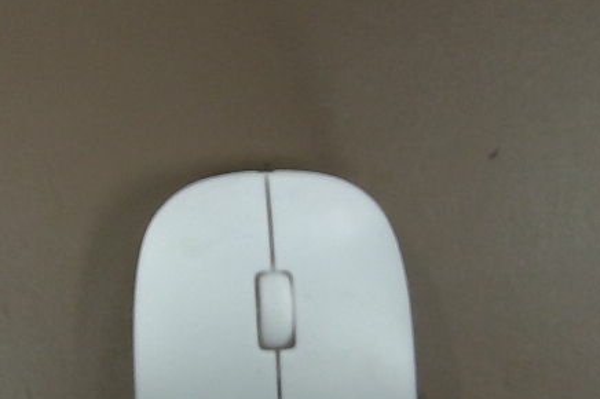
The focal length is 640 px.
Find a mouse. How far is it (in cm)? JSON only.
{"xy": [275, 395], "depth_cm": 13.7}
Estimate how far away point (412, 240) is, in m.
0.15
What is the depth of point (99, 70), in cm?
14.0
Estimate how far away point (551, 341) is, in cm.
15.8
